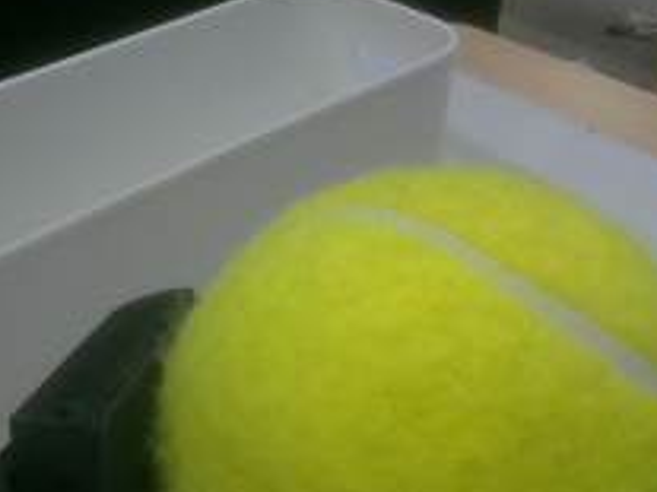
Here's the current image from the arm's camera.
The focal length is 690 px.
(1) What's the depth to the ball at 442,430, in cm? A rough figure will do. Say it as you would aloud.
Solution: Six centimetres
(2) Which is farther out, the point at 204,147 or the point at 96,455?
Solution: The point at 204,147
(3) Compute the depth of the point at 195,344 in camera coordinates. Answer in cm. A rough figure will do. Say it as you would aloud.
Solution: Seven centimetres
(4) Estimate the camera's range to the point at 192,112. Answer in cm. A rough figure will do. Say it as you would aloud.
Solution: Thirty centimetres
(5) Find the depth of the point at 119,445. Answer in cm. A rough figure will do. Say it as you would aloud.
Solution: Seven centimetres
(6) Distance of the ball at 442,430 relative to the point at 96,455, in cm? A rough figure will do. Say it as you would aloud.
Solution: Three centimetres
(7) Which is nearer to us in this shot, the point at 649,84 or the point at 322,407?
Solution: The point at 322,407
